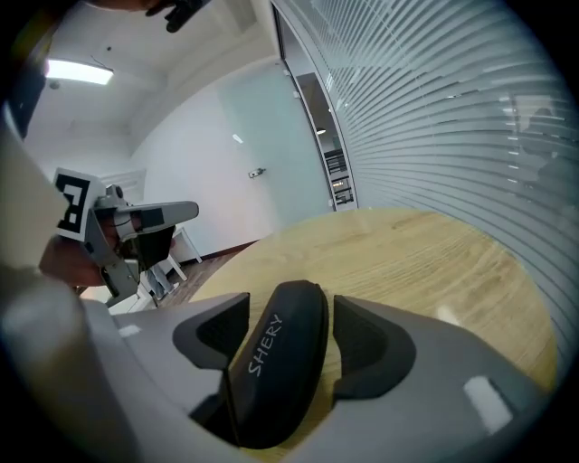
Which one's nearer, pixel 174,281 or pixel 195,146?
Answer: pixel 195,146
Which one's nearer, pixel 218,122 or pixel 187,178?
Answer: pixel 218,122
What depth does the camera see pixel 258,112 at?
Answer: 1.27 meters
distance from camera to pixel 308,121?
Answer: 1.30 meters
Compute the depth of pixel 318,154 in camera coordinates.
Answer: 1.46 meters
